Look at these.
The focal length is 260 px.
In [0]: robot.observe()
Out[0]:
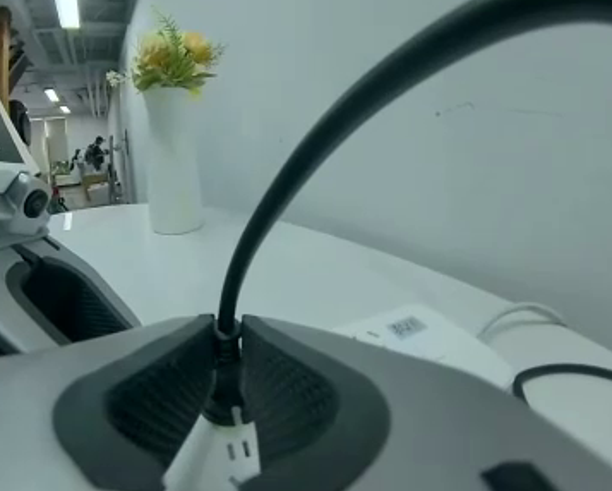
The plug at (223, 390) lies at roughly 5 in from the camera.
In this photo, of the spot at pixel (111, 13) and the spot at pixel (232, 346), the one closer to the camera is the spot at pixel (232, 346).
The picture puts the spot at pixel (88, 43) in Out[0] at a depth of 72 in.
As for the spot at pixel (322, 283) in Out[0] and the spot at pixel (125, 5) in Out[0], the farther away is the spot at pixel (125, 5) in Out[0].
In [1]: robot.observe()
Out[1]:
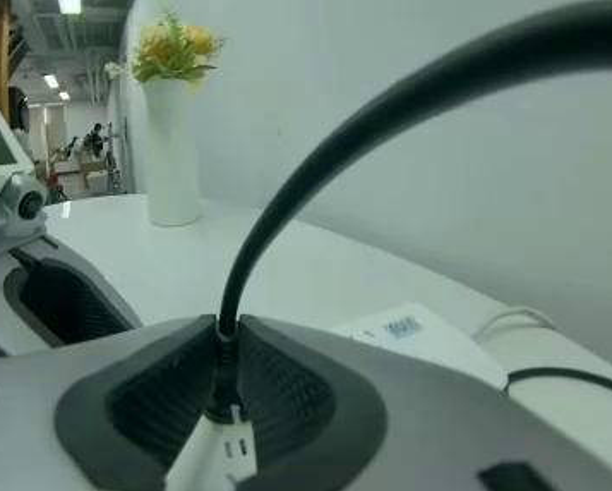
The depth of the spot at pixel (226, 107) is 24 in.
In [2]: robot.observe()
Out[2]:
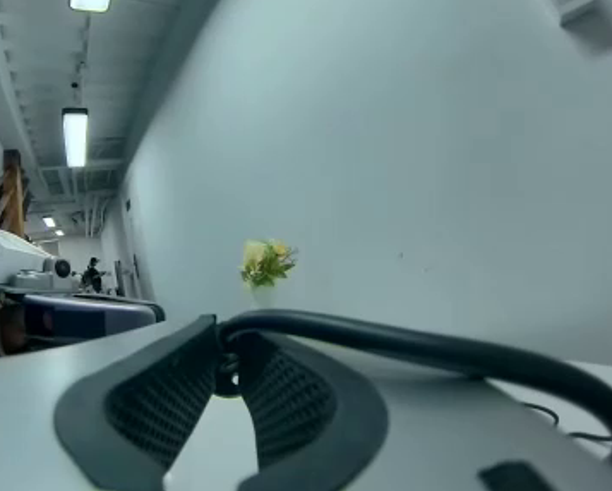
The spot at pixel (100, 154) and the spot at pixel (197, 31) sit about 99 in from each other.
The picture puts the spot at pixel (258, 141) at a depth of 36 in.
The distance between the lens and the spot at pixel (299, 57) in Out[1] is 16 in.
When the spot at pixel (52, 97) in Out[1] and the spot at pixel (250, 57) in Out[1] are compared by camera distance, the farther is the spot at pixel (52, 97) in Out[1].
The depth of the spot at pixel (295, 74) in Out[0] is 16 in.
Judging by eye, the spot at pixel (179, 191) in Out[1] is 15 in from the camera.
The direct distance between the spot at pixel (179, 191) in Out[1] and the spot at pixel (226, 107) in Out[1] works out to 14 in.
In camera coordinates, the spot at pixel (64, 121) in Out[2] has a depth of 50 in.
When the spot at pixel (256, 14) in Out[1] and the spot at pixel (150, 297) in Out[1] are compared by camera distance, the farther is the spot at pixel (256, 14) in Out[1].
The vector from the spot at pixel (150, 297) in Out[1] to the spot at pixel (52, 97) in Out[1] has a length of 169 in.
